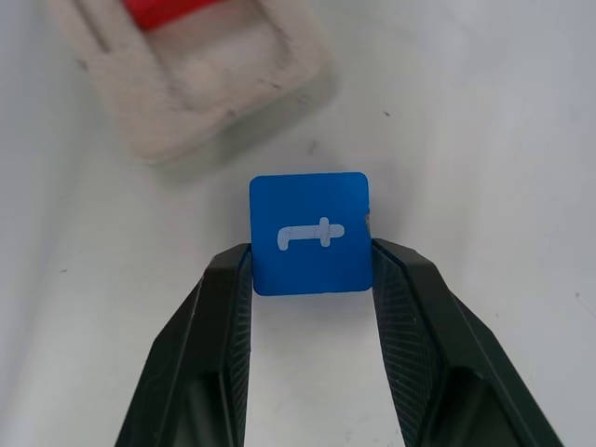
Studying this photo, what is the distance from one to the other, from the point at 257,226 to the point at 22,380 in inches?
3.49

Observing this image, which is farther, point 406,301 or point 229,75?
point 229,75

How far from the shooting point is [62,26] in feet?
0.34

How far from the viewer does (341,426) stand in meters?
0.09

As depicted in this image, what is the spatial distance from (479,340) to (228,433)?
4.6cm

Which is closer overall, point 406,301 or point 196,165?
point 406,301

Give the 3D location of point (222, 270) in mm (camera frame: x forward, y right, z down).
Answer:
(77, -15, 10)

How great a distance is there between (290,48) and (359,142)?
3.5 centimetres

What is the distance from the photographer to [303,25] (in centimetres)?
11.0

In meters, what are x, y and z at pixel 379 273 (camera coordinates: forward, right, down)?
(0.091, 0.022, 0.012)

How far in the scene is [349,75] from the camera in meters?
0.12

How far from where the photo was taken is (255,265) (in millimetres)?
95

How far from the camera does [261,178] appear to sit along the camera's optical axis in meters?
0.10

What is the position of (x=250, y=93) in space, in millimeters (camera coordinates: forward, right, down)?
(109, -13, -38)

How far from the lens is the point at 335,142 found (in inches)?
4.57

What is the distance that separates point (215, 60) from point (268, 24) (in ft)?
0.06

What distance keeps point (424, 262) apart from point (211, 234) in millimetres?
64

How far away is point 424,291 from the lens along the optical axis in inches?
2.73

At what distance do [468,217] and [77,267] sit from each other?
0.413ft

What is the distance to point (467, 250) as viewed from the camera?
11.8 cm
